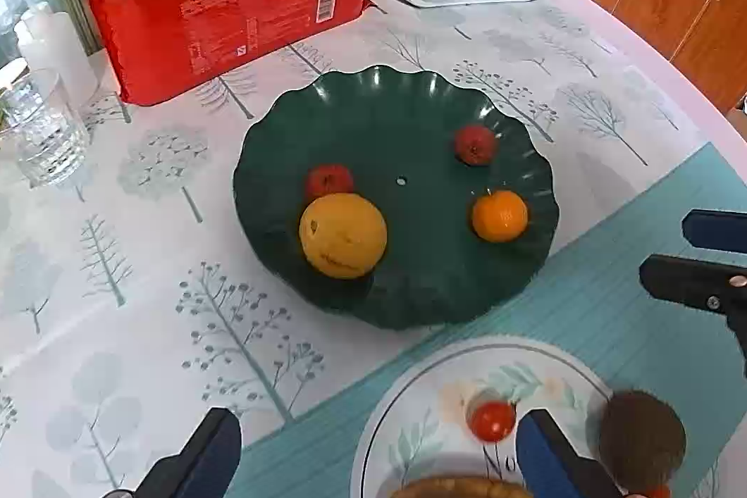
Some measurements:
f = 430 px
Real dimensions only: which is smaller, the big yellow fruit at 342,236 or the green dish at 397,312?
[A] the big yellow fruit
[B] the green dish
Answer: A
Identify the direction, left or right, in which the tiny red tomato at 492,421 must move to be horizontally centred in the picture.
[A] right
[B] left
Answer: B
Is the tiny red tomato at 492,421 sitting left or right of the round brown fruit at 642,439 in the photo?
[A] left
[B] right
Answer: A
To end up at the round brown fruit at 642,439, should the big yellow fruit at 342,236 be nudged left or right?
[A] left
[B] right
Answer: B
